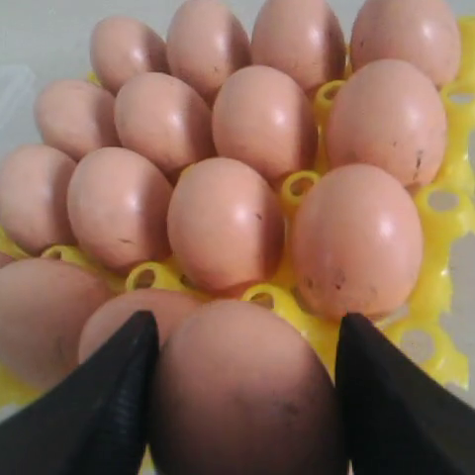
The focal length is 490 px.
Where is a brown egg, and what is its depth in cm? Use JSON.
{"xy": [120, 193], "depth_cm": 18.7}
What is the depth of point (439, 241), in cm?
16.2
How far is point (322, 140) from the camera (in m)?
0.203
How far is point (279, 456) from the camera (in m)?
0.089
